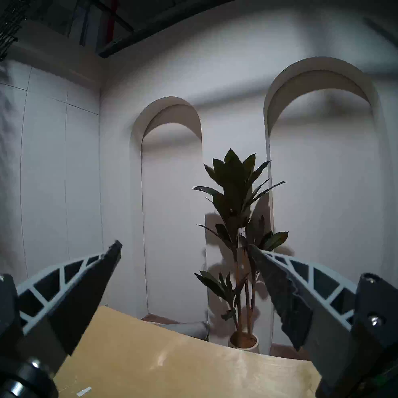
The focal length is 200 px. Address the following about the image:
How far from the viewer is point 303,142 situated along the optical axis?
1.423 metres

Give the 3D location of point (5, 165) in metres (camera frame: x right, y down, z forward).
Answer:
(-1.449, -0.251, 1.189)

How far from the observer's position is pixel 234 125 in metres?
1.450

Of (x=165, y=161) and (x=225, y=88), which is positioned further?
(x=165, y=161)

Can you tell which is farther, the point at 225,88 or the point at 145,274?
the point at 145,274

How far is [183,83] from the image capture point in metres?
1.632

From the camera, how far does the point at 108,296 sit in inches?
80.97

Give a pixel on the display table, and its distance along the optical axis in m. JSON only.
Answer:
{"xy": [173, 361], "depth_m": 0.518}

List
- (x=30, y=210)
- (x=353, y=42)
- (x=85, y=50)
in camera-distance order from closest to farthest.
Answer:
(x=353, y=42)
(x=30, y=210)
(x=85, y=50)

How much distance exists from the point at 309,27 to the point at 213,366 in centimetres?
204.3

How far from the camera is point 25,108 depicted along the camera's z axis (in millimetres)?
1303

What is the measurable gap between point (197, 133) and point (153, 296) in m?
1.734

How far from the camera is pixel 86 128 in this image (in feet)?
6.129

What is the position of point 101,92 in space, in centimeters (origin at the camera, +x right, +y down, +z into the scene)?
(-110.9, -122.4, 204.4)

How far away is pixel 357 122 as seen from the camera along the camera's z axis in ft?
4.081

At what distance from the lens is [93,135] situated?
6.424 feet

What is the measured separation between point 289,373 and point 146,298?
190.6 cm

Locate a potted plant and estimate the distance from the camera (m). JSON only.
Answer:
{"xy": [239, 222], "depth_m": 1.275}

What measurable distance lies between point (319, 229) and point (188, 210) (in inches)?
42.83
